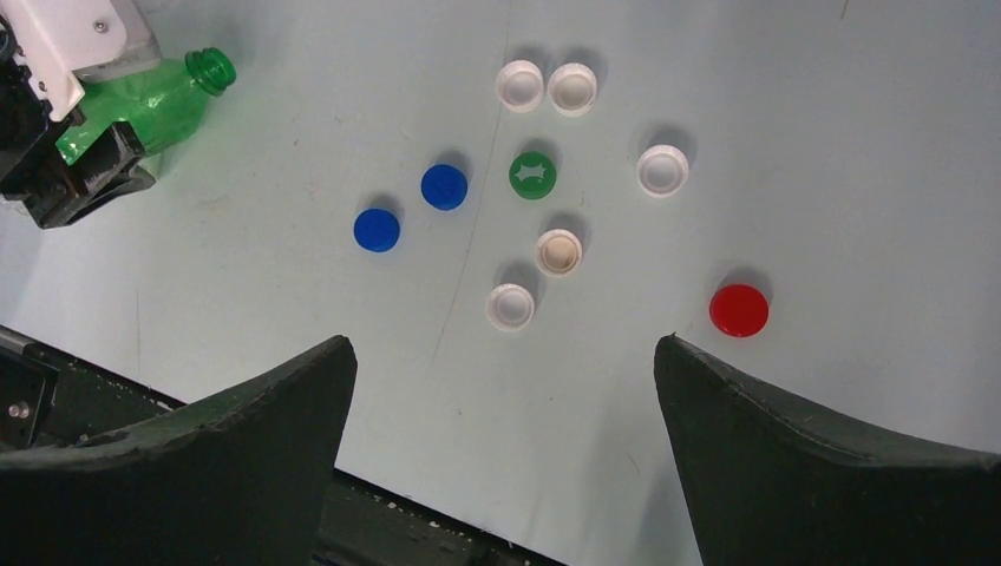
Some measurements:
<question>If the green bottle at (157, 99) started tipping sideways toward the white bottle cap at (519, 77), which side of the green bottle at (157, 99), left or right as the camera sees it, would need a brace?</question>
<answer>right</answer>
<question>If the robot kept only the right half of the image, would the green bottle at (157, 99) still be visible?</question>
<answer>no</answer>
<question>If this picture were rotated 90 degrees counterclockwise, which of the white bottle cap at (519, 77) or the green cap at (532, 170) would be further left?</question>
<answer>the white bottle cap</answer>
